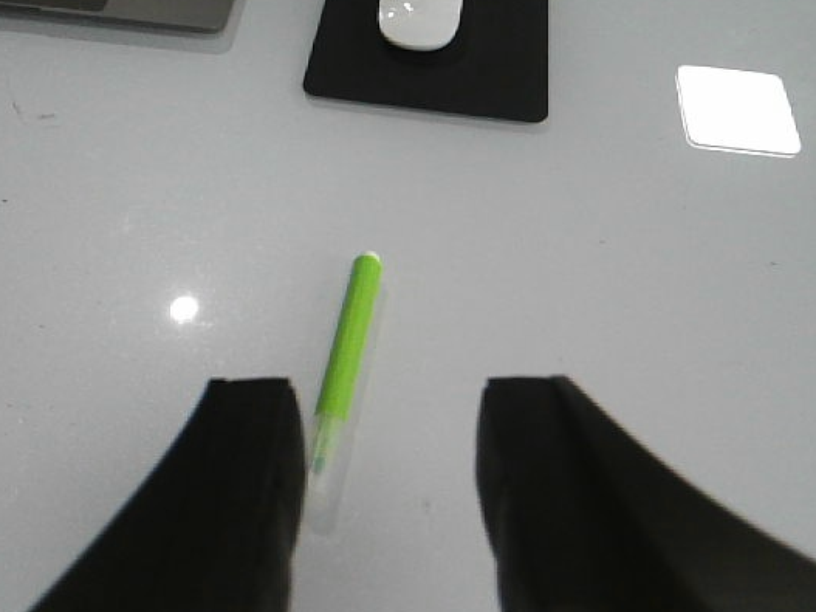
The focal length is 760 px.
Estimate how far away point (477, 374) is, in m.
0.393
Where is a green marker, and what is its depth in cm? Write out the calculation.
Position in the image: (333, 408)
Edge pixels: (313, 489), (372, 253)
Apparent size = sqrt((372 - 313)**2 + (489 - 253)**2) = 243 px
True size ~ 12.6 cm
Depth = focal length * true size / apparent size = 760 * 12.6 / 243 = 39.4 cm
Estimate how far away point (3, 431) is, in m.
0.364
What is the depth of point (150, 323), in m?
0.402
